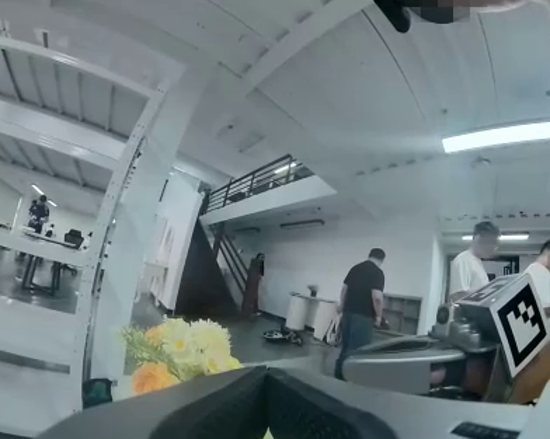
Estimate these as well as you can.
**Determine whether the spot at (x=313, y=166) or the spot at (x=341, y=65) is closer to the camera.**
the spot at (x=341, y=65)

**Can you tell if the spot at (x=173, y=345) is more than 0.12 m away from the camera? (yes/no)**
yes

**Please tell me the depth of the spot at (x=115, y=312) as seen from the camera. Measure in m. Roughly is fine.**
about 1.0 m

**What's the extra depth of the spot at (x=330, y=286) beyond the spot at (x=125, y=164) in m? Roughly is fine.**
about 3.4 m

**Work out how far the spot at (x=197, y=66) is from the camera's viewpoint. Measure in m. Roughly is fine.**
about 1.7 m

